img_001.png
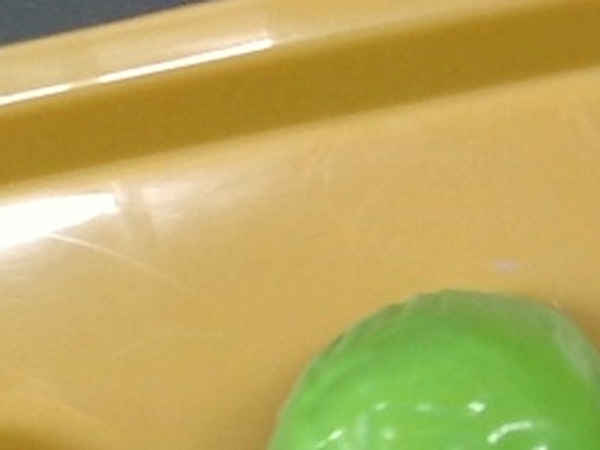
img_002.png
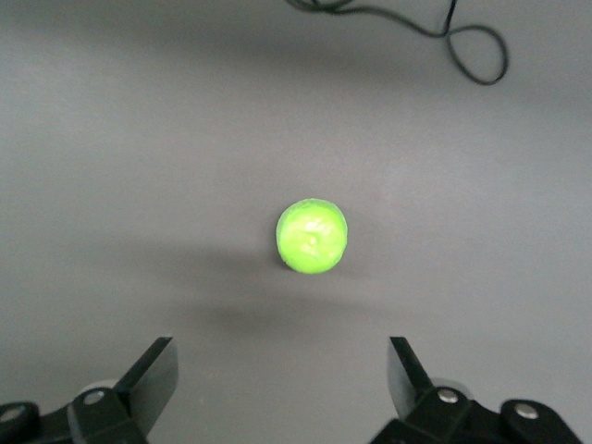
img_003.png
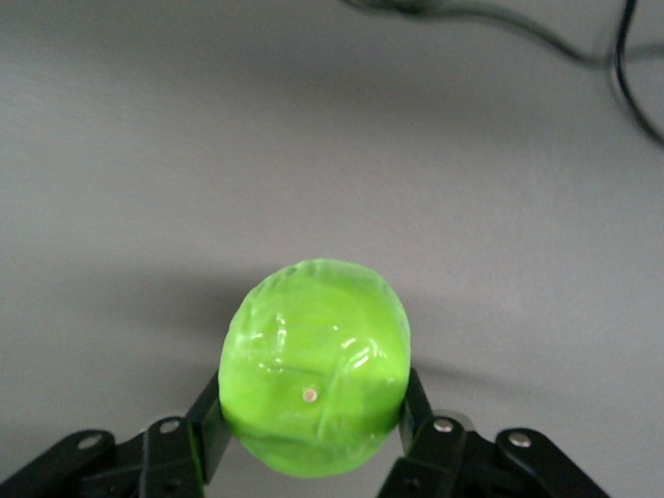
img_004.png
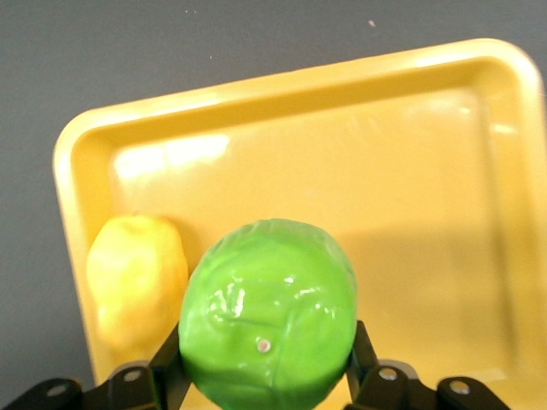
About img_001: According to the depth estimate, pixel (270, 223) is 216 millimetres from the camera.
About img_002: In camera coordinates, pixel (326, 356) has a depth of 410 millimetres.
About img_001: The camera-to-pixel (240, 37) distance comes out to 188 millimetres.
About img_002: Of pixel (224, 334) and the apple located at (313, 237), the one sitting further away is pixel (224, 334).
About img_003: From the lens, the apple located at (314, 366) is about 109 millimetres away.
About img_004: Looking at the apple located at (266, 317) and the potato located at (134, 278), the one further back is the potato.
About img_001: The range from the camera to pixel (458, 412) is 145 millimetres.
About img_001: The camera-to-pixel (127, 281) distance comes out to 223 millimetres.
